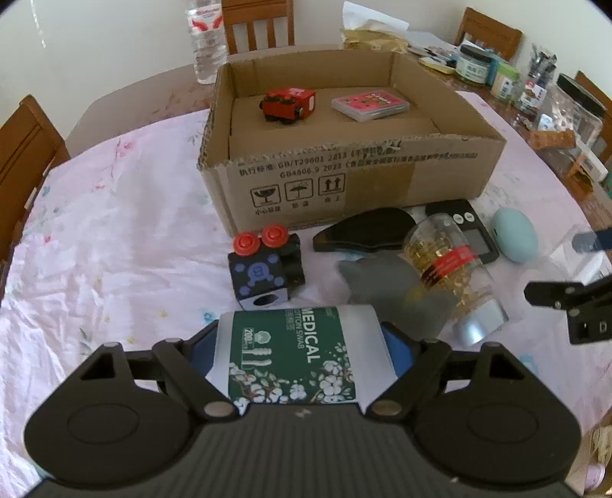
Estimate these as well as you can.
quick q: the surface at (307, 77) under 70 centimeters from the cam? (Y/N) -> Y.
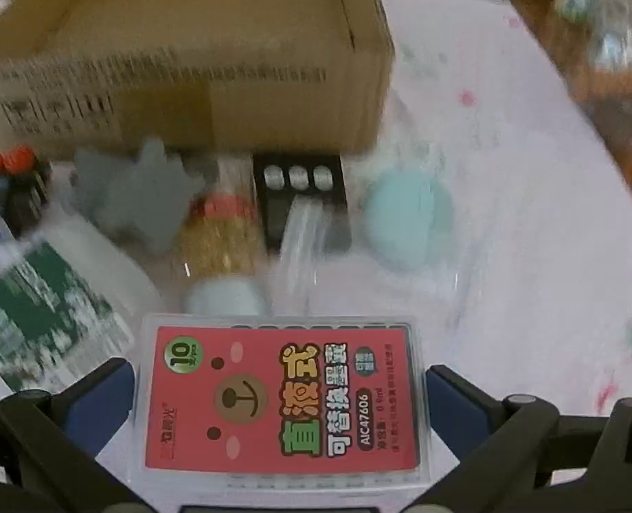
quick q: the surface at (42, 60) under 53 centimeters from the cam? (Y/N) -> Y.
